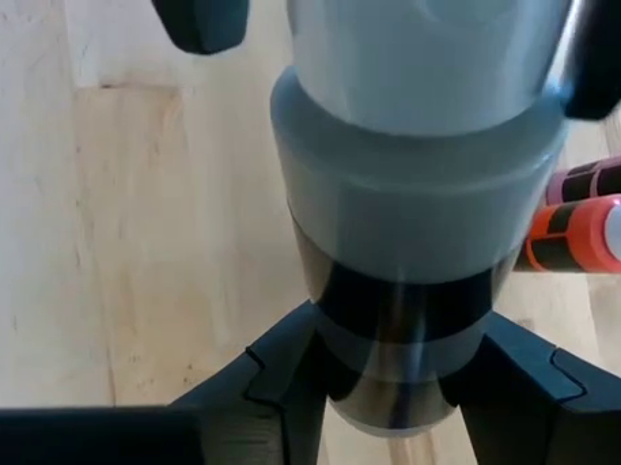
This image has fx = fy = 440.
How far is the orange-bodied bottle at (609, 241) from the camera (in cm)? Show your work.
True size ~ 3.1 cm
Edge pixels: (609, 196), (610, 272)
Size in pixels = sqrt((610 - 609)**2 + (272 - 196)**2) = 76 px
Distance from the camera = focal length * true size / size in pixels = 440 * 3.1 / 76 = 17.9 cm
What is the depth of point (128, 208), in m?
0.196
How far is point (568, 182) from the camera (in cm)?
25.0
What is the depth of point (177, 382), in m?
0.197
